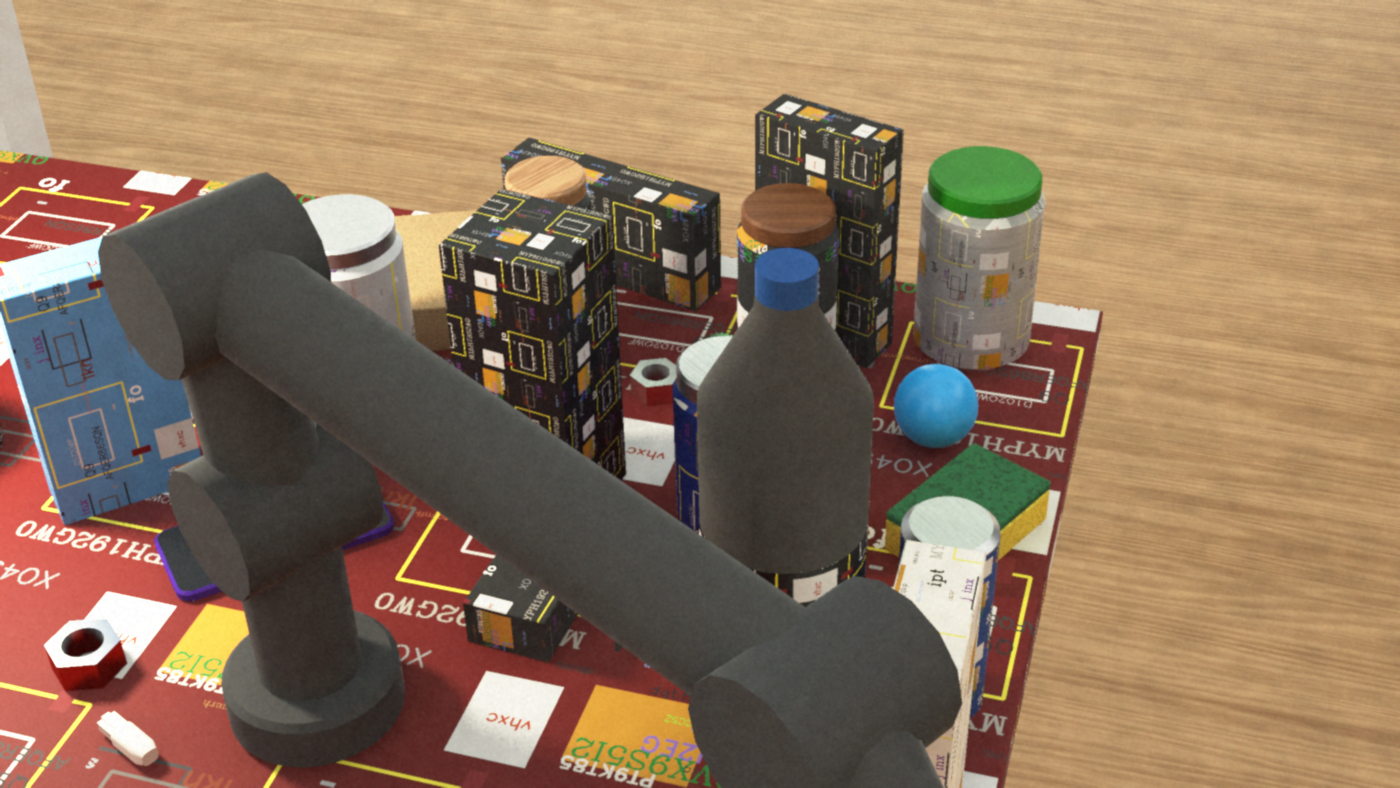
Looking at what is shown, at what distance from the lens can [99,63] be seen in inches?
146.00

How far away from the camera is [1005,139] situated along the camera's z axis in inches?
133.55

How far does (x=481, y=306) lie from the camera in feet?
3.585

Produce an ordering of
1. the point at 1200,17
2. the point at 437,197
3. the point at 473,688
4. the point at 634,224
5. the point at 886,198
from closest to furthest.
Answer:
the point at 473,688, the point at 886,198, the point at 634,224, the point at 437,197, the point at 1200,17

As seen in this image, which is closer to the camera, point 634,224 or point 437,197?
point 634,224

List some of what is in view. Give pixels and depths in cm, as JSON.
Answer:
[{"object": "ball", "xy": [936, 406], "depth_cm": 120.5}, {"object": "box", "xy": [541, 317], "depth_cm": 107.5}]

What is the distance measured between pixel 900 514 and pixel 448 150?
2.392 m

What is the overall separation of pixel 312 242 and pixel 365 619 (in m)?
0.276

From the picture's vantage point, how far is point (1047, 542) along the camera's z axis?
116.4cm

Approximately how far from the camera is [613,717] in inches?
41.33

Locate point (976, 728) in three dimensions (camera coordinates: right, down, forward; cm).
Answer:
(15.7, 19.0, 103.8)

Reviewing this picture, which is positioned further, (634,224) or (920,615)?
(634,224)

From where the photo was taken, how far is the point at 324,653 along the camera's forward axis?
1002 millimetres

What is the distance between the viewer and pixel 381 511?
97.3cm

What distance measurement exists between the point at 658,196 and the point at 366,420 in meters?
0.566

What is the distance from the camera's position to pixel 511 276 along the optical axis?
106.7cm

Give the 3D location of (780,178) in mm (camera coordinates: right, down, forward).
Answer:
(56, -150, 1271)

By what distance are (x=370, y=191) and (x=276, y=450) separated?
2.422 meters
